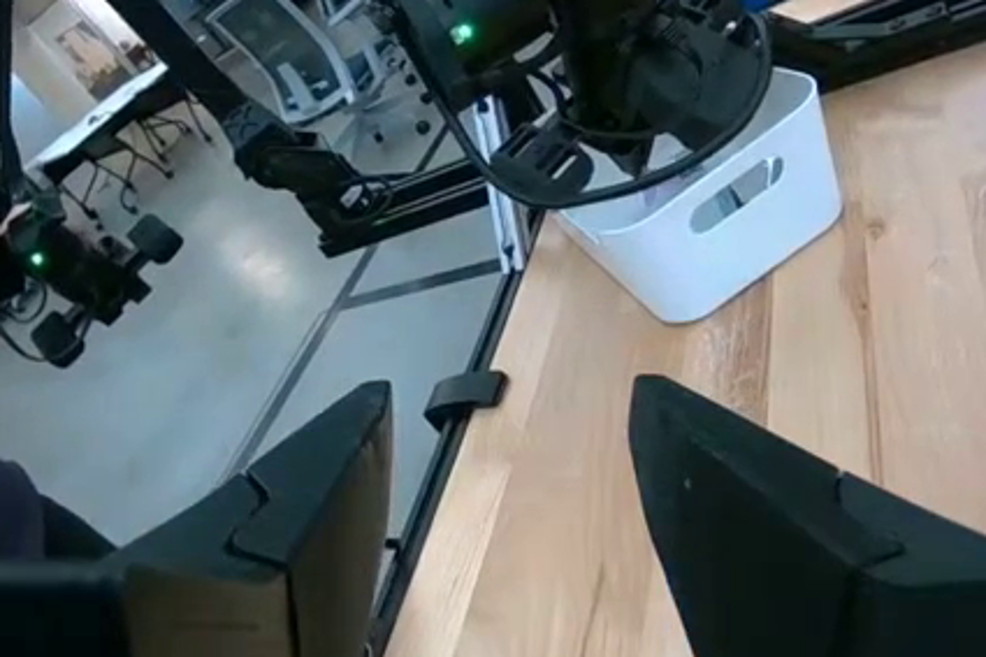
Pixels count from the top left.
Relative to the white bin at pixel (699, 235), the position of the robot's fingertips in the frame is lower.
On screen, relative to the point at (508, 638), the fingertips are higher.
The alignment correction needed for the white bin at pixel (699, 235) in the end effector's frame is 5.0 in to the right and 2.4 in down.
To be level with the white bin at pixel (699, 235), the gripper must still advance 11.1 in.
